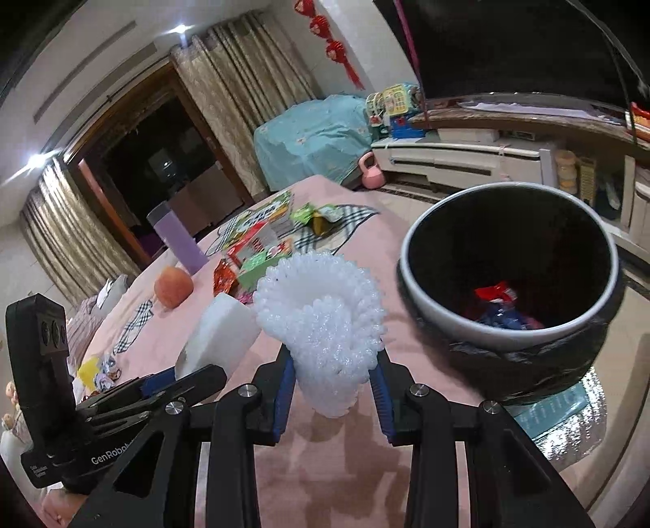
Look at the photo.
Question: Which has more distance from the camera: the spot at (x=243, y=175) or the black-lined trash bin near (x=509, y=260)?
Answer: the spot at (x=243, y=175)

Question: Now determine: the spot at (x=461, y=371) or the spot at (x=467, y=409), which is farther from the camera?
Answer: the spot at (x=461, y=371)

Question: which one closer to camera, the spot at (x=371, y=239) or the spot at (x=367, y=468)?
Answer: the spot at (x=367, y=468)

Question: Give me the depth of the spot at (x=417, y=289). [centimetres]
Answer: 17.1 cm

